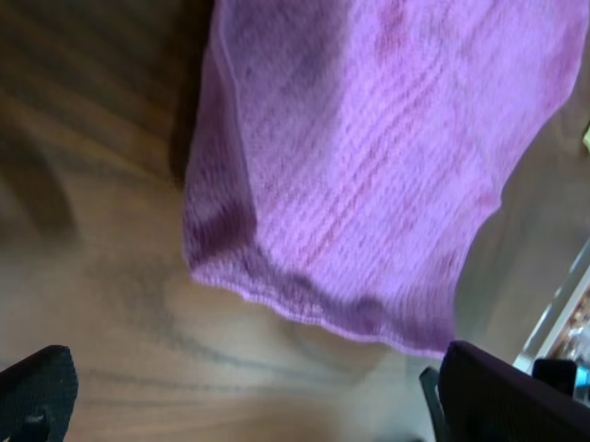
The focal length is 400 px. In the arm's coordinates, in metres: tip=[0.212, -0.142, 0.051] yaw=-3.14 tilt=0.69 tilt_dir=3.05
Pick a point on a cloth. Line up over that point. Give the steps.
Cloth: at (379, 102)
Spot straight below the gripper: (129, 245)
Offset right in the picture ≈ 0.124 m
Offset up in the picture ≈ 0.034 m
Picture right, in the arm's axes = (cos(yaw), sin(yaw)) = (cos(-3.14), sin(-3.14)) = (-1.000, -0.002)
Picture up, in the arm's axes = (-sin(yaw), cos(yaw)) = (0.002, -1.000)
Move = offset right · picture right + offset up · picture up = 0.124 · (-1.000, -0.002) + 0.034 · (0.002, -1.000) = (-0.124, -0.034) m
Target = tip + move = (0.212, -0.142) + (-0.124, -0.034) = (0.088, -0.176) m
Distance to move = √((-0.124)² + (-0.034)²) = 0.129 m
Lined up already (within 0.02 m)? 0.129 ≥ 0.02, so no
